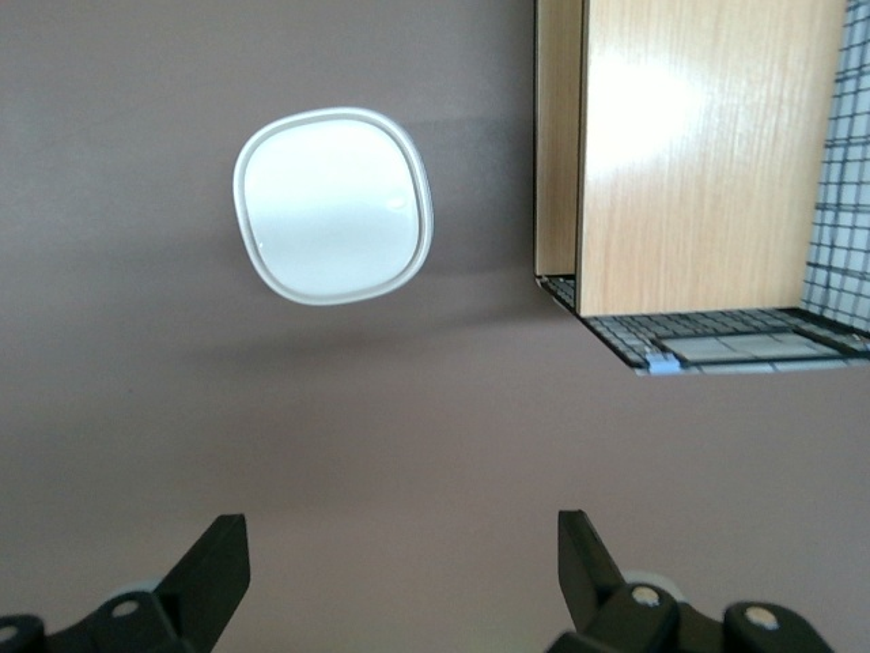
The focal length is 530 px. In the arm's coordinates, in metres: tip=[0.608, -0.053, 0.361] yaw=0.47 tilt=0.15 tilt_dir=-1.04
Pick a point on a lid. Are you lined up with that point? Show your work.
Lid: at (333, 206)
Going straight down, the gripper lands at: (428, 277)
Gap right in the image ~ -0.061 m
Gap up in the image ~ 0.077 m
Image right, in the arm's axes = (cos(yaw), sin(yaw)) = (cos(0.47), sin(0.47)) = (0.892, 0.453)
Image up, in the arm's axes = (-sin(yaw), cos(yaw)) = (-0.453, 0.892)
Move = gap right * image right + gap up * image up = -0.061 * (0.892, 0.453) + 0.077 * (-0.453, 0.892) = (-0.089, 0.041) m
Goal = tip + move = (0.608, -0.053) + (-0.089, 0.041) = (0.519, -0.012) m
Distance to move = sqrt((-0.089)**2 + 0.041**2) = 0.098 m
Lined up (within 0.02 m)? 0.098 >= 0.02, so no
